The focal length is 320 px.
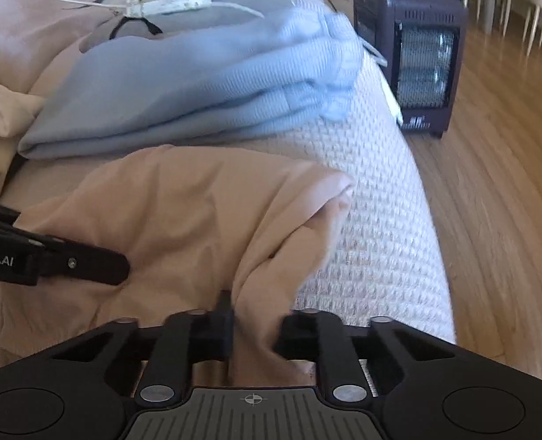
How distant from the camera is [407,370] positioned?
6.2 centimetres

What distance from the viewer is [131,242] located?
0.555ft

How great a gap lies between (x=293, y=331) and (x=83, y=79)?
1.162 feet

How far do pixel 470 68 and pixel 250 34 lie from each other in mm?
1539

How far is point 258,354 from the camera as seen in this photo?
0.112 m

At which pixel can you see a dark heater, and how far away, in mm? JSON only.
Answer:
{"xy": [417, 60], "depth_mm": 703}

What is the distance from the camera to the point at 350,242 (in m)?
0.200

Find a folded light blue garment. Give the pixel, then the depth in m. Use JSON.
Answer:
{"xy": [209, 90], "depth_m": 0.226}

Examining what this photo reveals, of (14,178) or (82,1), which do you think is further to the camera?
(82,1)

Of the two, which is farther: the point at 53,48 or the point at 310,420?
the point at 53,48

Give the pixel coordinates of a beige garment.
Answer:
(183,214)

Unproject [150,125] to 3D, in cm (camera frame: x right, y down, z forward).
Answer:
(-9.7, -7.7, 24.5)

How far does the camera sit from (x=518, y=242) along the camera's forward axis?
0.626 m

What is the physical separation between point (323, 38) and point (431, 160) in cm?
73.9

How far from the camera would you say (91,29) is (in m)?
0.651

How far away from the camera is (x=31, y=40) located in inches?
18.53

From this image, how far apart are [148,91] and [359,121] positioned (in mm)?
189

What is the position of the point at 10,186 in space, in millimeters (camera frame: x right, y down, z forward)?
(-299, -38, 287)

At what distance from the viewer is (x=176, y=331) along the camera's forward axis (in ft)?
0.266

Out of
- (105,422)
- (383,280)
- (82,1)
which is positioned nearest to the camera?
(105,422)
